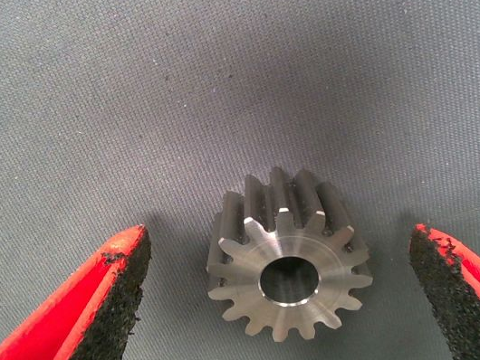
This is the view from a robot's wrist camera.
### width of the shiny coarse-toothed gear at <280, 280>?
1.6 inches

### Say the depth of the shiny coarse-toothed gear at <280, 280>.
3.6 inches

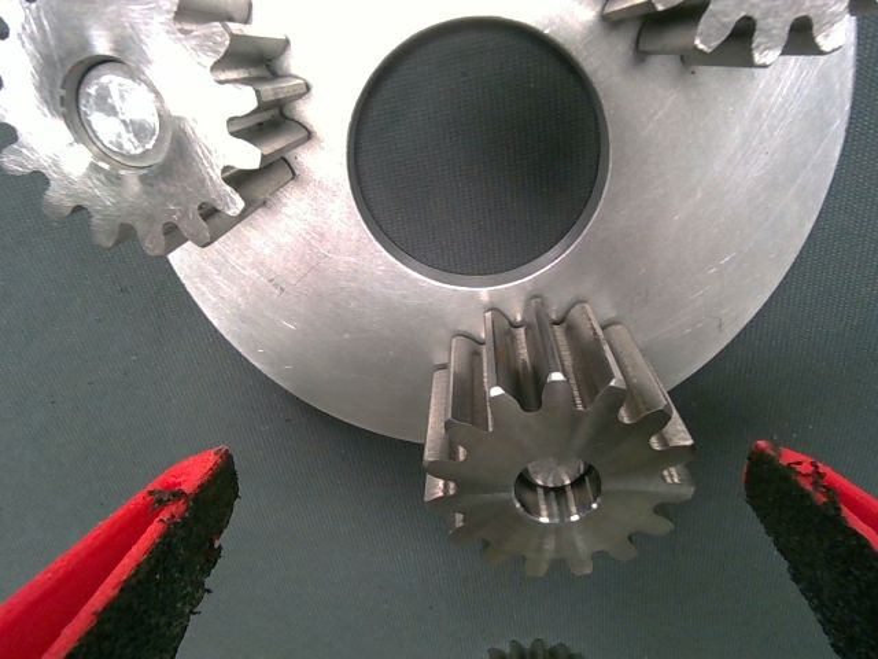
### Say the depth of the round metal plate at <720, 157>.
4.0 inches

